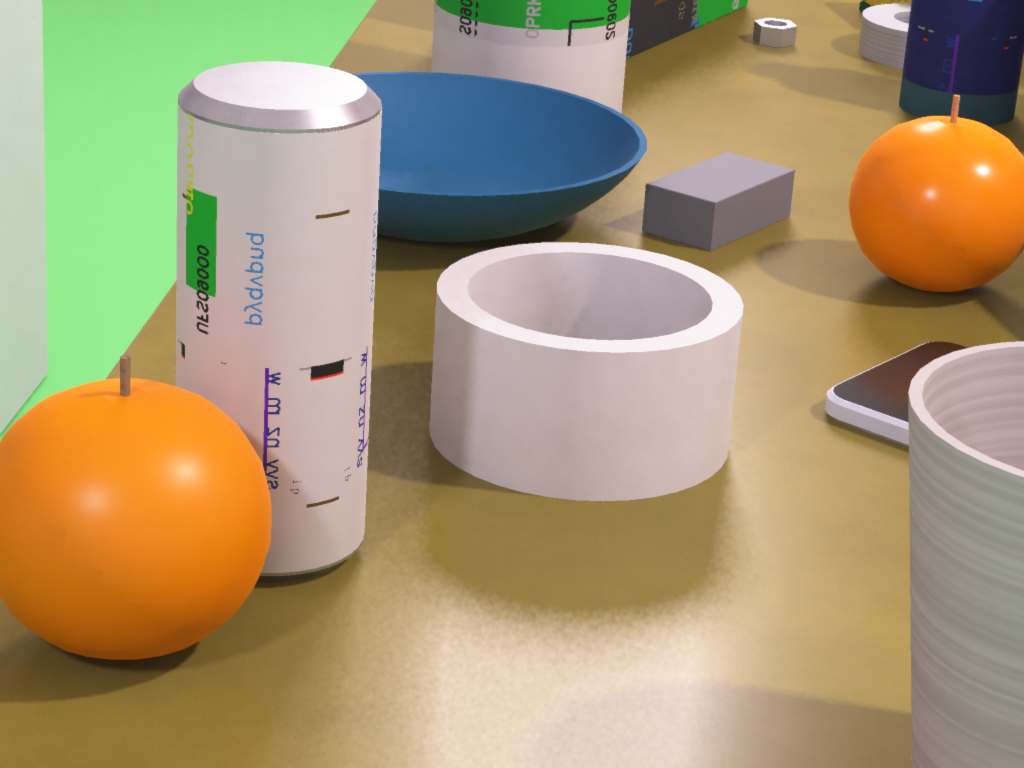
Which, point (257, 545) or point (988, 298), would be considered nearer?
point (257, 545)

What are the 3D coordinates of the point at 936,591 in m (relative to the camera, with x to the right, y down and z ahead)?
(0.095, 0.047, 0.537)

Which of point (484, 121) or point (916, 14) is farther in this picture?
point (916, 14)

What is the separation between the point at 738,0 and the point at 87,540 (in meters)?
0.788

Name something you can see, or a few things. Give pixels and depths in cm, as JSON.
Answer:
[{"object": "block", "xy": [717, 201], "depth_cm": 92.2}, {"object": "bowl", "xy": [492, 155], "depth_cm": 99.6}]

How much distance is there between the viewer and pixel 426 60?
1160 millimetres

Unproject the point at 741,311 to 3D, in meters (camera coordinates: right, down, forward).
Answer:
(0.070, -0.022, 0.734)

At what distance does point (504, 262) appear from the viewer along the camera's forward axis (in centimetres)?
76.5

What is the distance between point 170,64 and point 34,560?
10.116ft

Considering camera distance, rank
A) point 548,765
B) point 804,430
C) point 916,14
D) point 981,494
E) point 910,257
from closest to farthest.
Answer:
point 981,494 → point 548,765 → point 804,430 → point 910,257 → point 916,14

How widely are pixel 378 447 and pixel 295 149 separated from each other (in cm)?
15.9

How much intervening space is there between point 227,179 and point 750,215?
37.7 centimetres

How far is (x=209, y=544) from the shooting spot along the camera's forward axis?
22.94 inches

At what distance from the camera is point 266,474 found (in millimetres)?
638

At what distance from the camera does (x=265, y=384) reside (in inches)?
24.71

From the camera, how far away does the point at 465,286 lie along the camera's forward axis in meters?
0.739

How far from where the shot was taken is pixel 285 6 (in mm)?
3955

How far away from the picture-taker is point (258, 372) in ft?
2.055
